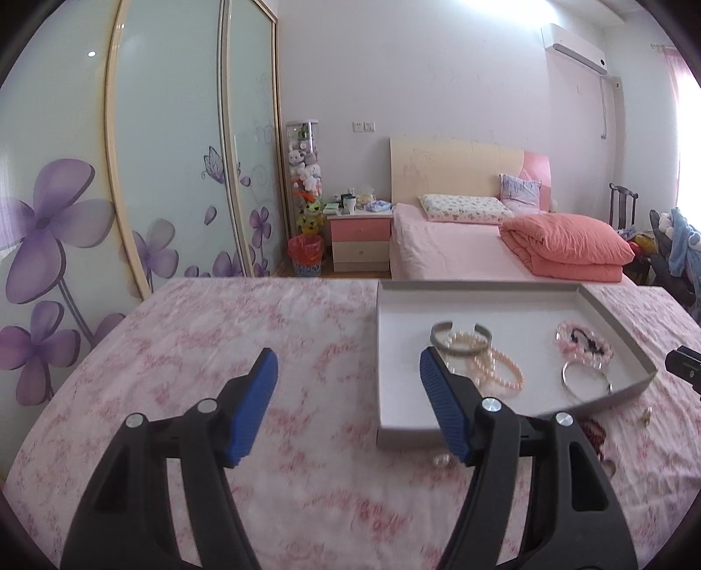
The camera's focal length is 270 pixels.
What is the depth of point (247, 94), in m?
1.306
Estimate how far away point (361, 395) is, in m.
0.223
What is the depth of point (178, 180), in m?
0.889
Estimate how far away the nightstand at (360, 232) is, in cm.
203.2
